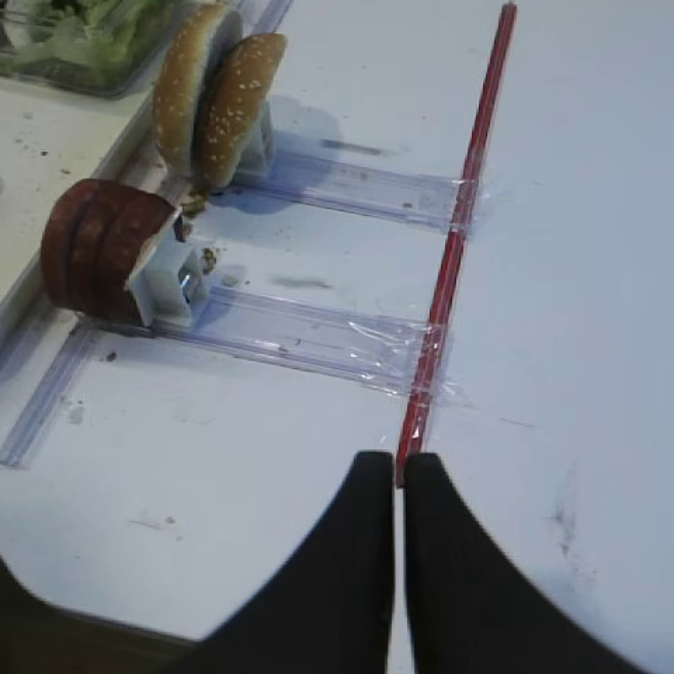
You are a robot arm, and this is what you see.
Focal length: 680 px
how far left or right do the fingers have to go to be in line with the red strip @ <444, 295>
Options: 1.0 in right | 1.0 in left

1.0 in right

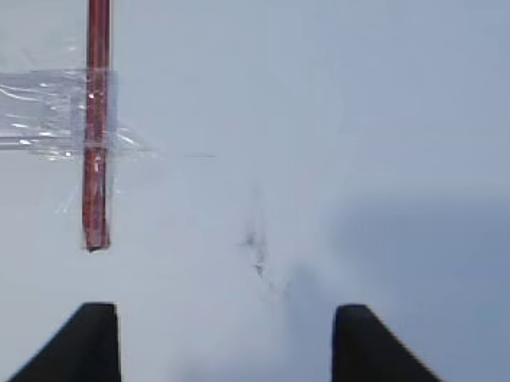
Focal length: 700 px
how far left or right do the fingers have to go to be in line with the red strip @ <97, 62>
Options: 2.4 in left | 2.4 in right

2.4 in left

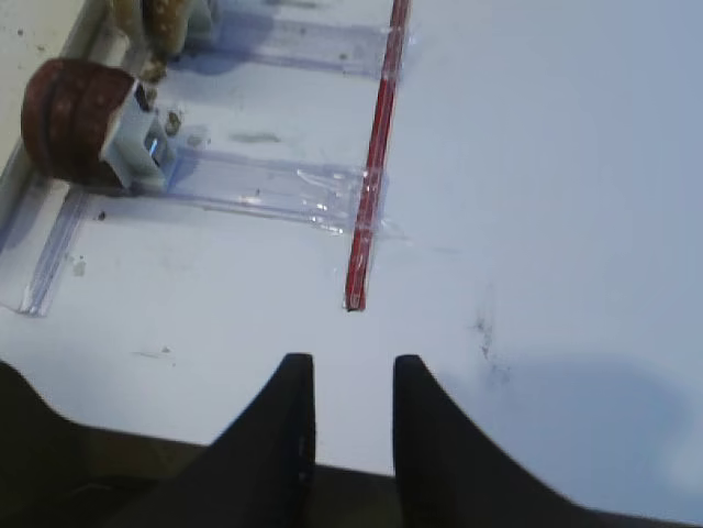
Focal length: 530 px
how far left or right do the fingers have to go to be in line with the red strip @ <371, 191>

0.5 in right

